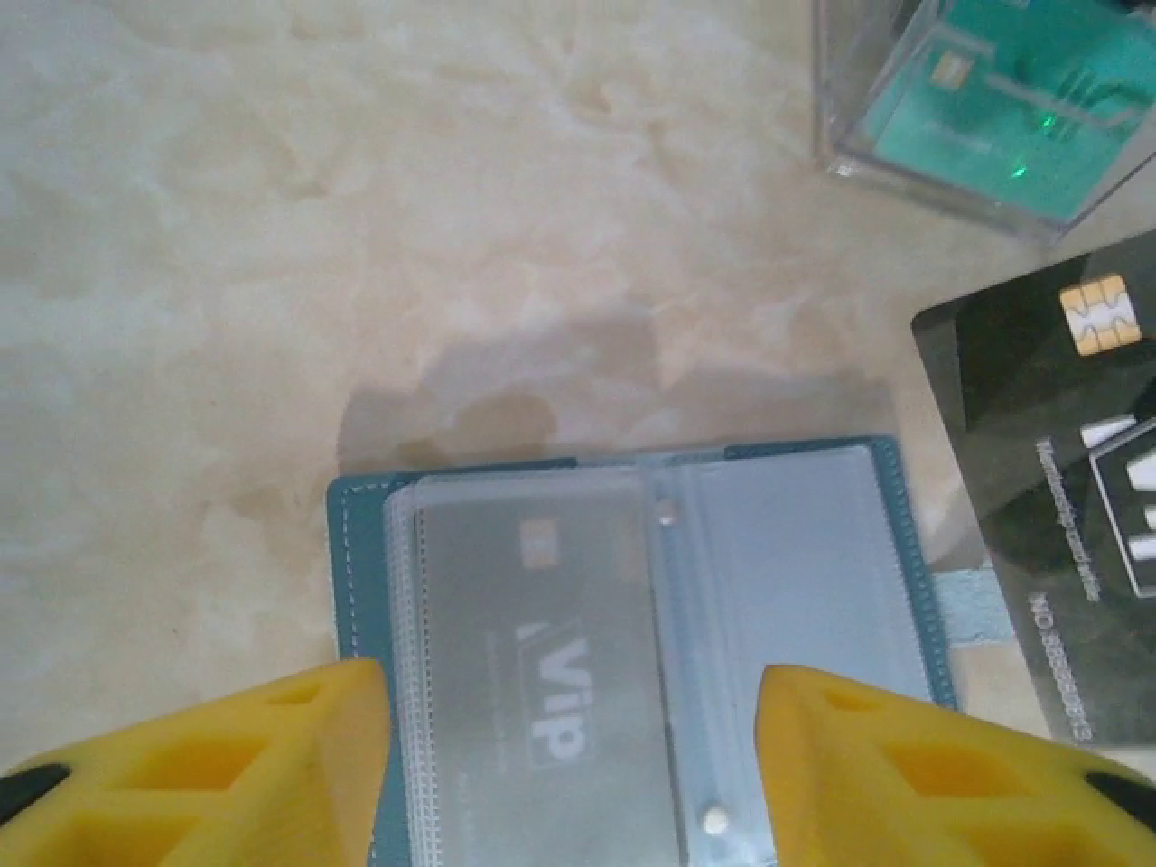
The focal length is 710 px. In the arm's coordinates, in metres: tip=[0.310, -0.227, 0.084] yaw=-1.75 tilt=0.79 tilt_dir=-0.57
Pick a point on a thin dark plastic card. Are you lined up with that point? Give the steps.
Thin dark plastic card: at (1057, 508)
Where the gripper would land if it went straight down: (464, 673)
Error right in the picture ≈ 0.085 m
Error up in the picture ≈ 0.030 m
Picture right, in the arm's axes = (cos(yaw), sin(yaw)) = (cos(-1.75), sin(-1.75)) = (-0.178, -0.984)
Picture up, in the arm's axes = (-sin(yaw), cos(yaw)) = (0.984, -0.178)
Move = error right * picture right + error up * picture up = 0.085 * (-0.178, -0.984) + 0.030 * (0.984, -0.178) = (0.014, -0.089) m
Target = tip + move = (0.310, -0.227) + (0.014, -0.089) = (0.324, -0.316) m
Distance to move = sqrt(0.014^2 + (-0.089)^2) = 0.090 m
Lined up (within 0.02 m)? 0.090 >= 0.02, so no
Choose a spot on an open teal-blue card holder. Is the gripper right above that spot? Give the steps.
Open teal-blue card holder: at (795, 562)
Where the gripper would land if it went straight down: (464, 673)
Error right in the picture ≈ 0.085 m
Error up in the picture ≈ 0.027 m
Picture right, in the arm's axes = (cos(yaw), sin(yaw)) = (cos(-1.75), sin(-1.75)) = (-0.178, -0.984)
Picture up, in the arm's axes = (-sin(yaw), cos(yaw)) = (0.984, -0.178)
Move = error right * picture right + error up * picture up = 0.085 * (-0.178, -0.984) + 0.027 * (0.984, -0.178) = (0.011, -0.088) m
Target = tip + move = (0.310, -0.227) + (0.011, -0.088) = (0.321, -0.315) m
Distance to move = sqrt(0.011^2 + (-0.088)^2) = 0.089 m
Lined up (within 0.02 m)? 0.089 >= 0.02, so no
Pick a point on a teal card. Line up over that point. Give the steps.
Teal card: at (985, 93)
Where the gripper would land if it went straight down: (464, 673)
Error right in the picture ≈ 0.147 m
Error up in the picture ≈ 0.169 m
Picture right, in the arm's axes = (cos(yaw), sin(yaw)) = (cos(-1.75), sin(-1.75)) = (-0.178, -0.984)
Picture up, in the arm's axes = (-sin(yaw), cos(yaw)) = (0.984, -0.178)
Move = error right * picture right + error up * picture up = 0.147 * (-0.178, -0.984) + 0.169 * (0.984, -0.178) = (0.140, -0.175) m
Target = tip + move = (0.310, -0.227) + (0.140, -0.175) = (0.450, -0.402) m
Distance to move = sqrt(0.140^2 + (-0.175)^2) = 0.224 m
Lined up already (within 0.02 m)? 0.224 >= 0.02, so no
